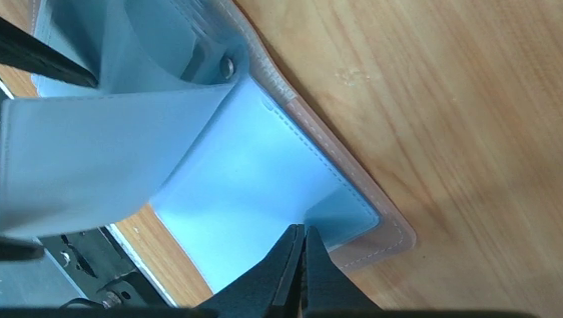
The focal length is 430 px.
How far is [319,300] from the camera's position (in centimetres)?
8.0

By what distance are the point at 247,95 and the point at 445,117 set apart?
0.197 feet

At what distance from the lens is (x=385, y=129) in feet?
0.387

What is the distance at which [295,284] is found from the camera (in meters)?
0.095

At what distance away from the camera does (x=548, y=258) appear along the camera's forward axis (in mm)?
106

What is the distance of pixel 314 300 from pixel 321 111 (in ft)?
0.209

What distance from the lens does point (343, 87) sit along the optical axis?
12.0 cm

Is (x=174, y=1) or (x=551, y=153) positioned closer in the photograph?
(x=551, y=153)

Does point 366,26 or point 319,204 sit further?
point 319,204

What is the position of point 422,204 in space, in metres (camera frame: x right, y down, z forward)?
(0.041, 0.013, 0.122)

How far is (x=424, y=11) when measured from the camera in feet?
0.320

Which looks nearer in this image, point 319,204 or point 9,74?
point 319,204

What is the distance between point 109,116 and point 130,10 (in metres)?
0.045

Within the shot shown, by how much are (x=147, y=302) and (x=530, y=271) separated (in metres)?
0.223

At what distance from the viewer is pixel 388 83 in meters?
0.111

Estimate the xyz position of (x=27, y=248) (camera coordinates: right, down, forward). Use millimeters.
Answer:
(-82, 29, 145)

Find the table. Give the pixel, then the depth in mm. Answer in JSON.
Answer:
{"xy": [519, 90], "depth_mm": 93}

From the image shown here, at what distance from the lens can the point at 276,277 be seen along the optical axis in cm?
9.4
